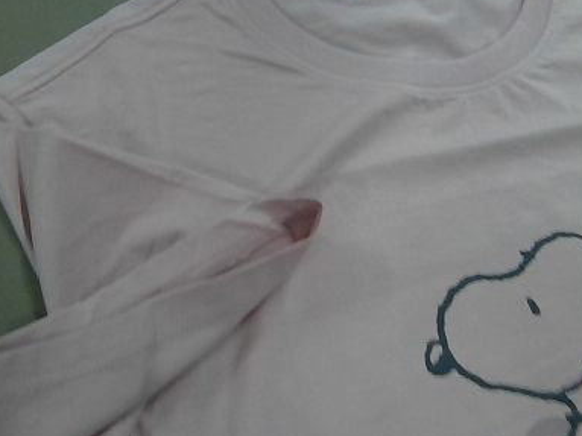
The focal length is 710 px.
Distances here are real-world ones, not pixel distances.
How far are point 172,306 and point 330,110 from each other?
125 millimetres

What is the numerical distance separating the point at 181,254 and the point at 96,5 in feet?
0.45

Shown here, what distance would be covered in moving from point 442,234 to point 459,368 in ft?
0.20

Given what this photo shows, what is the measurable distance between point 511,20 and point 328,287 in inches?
7.44

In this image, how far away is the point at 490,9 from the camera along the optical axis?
1.278 ft

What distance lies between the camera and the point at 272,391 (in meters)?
0.29

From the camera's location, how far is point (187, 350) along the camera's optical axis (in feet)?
0.96

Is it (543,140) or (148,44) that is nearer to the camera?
(148,44)

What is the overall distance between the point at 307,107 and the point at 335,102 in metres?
0.01

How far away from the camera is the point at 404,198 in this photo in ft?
1.11

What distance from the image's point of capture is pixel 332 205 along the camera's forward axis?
33.0cm

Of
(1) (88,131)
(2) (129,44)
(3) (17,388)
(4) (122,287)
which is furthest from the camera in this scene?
(2) (129,44)

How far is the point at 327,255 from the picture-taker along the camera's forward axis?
0.32 m

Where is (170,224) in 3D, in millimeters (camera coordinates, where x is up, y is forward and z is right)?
(-3, 311, -53)

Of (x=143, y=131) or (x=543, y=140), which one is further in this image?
(x=543, y=140)

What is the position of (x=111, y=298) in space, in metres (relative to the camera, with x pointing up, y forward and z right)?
(-0.034, 0.292, -0.075)

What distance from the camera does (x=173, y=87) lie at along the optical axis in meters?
0.34

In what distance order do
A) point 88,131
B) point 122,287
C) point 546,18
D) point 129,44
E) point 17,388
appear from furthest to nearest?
point 546,18 > point 129,44 > point 88,131 > point 122,287 > point 17,388

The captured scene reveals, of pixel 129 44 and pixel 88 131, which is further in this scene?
pixel 129 44

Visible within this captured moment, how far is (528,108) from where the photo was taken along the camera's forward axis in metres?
0.37

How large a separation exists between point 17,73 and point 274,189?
13.1 cm

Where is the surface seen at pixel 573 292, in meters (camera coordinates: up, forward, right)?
(-0.035, 0.337, 0.132)

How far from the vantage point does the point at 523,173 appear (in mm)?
356
